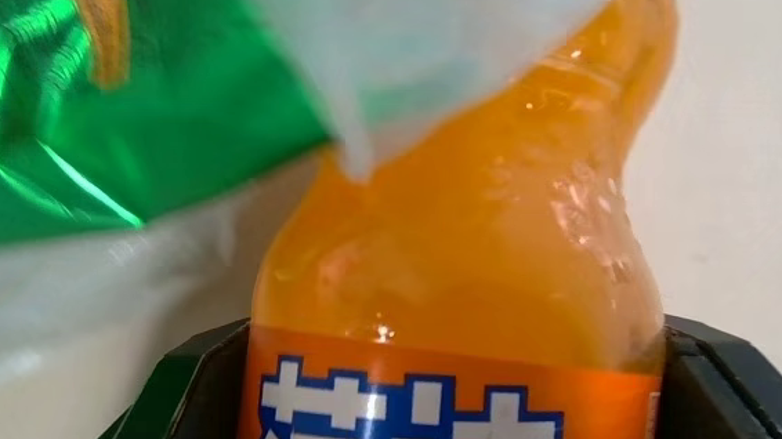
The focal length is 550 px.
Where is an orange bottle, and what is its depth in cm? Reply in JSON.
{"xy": [452, 377], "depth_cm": 6.4}
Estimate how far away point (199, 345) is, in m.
0.077
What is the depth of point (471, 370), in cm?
6.4
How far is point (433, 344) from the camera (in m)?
0.065
